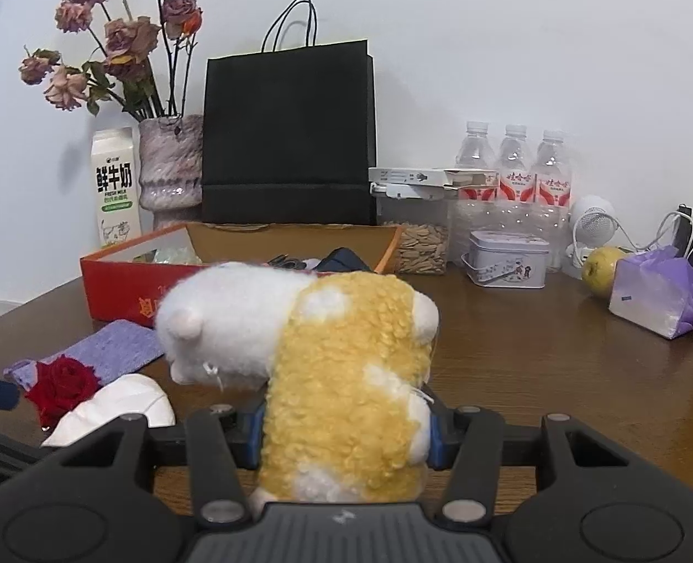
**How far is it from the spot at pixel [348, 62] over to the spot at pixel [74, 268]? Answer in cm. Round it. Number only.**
76

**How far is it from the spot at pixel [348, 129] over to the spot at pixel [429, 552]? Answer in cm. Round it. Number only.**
53

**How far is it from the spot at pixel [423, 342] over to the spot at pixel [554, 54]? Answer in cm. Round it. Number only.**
65

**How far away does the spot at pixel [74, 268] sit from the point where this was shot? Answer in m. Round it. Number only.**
0.82

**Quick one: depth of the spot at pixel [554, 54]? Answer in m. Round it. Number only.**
0.54

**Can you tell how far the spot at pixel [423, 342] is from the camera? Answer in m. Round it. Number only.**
0.14

